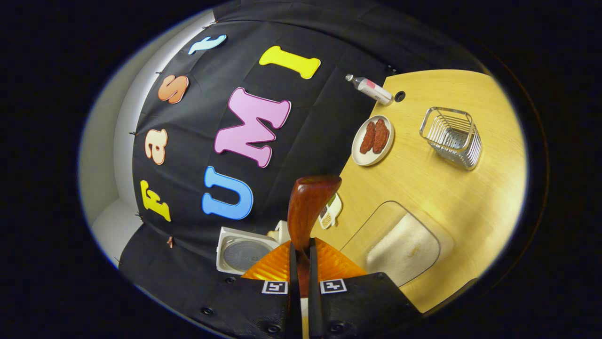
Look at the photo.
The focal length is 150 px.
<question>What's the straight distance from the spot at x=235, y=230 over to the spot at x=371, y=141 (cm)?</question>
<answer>56 cm.</answer>
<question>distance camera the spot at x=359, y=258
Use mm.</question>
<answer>340 mm.</answer>
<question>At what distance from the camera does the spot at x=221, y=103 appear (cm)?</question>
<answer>58 cm.</answer>
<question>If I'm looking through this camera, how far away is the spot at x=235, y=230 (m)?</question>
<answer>0.42 m.</answer>
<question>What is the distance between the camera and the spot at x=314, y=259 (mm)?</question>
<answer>92 mm.</answer>
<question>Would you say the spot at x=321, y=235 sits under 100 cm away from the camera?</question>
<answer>Yes.</answer>
